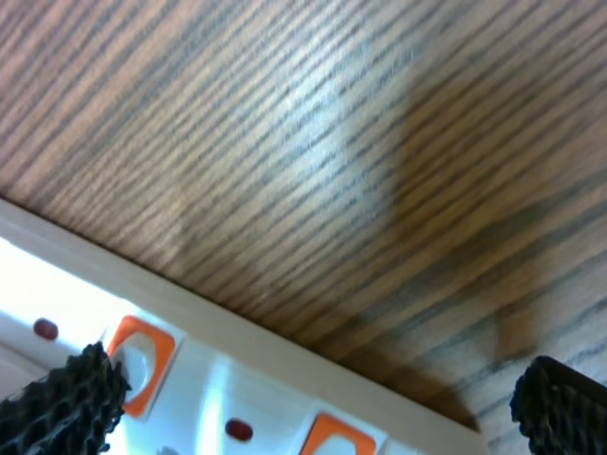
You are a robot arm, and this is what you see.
| distance camera to the point at (62, 216) (millimeters) | 127 |
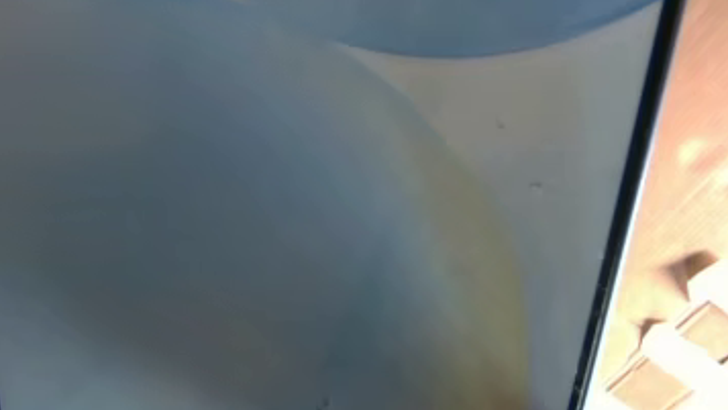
| distance camera to the point at (680, 225) (millimeters) | 934 |
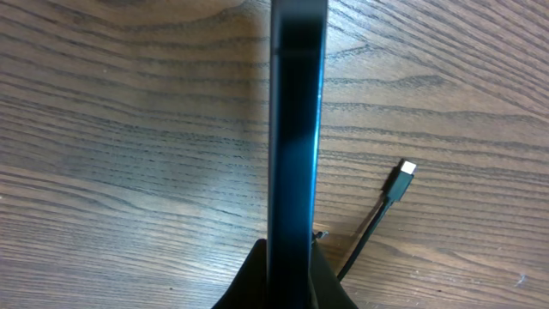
| distance camera to the point at (475, 184) (millimeters) | 205 |
